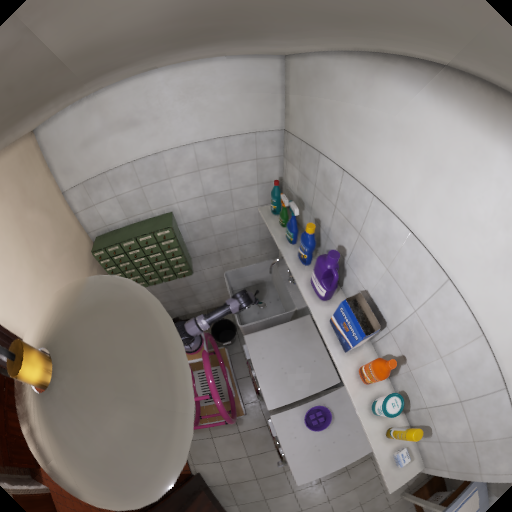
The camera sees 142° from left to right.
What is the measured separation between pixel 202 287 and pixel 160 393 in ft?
6.951

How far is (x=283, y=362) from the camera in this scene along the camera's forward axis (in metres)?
1.343

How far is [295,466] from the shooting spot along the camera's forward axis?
0.830 m

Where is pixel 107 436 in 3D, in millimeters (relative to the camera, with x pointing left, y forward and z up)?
(126, 94, -154)

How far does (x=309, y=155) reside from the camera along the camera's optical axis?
101.2cm

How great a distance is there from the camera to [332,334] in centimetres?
91.0

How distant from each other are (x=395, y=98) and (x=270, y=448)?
266.3 cm

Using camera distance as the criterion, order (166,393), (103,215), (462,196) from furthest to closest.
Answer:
(103,215) → (462,196) → (166,393)

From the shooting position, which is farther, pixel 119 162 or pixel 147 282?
pixel 147 282

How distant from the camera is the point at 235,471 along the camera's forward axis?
4.192ft

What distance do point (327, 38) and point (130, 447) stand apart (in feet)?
2.835

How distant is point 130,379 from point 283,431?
1.397 meters

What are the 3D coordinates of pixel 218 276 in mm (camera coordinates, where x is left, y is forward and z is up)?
(390, 2126, -213)

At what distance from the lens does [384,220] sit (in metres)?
0.641

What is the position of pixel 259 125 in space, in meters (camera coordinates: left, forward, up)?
(-0.022, 1.129, 0.823)

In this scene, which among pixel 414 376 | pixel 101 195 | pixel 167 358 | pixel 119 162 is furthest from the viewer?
pixel 101 195

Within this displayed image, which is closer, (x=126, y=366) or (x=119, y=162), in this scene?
(x=126, y=366)

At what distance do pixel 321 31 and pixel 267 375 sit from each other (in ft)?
5.637

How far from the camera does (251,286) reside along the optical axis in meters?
2.126

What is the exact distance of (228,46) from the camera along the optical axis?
0.488 m

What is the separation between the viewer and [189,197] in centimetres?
136.7

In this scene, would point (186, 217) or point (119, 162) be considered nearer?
point (119, 162)

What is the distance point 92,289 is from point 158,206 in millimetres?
1288
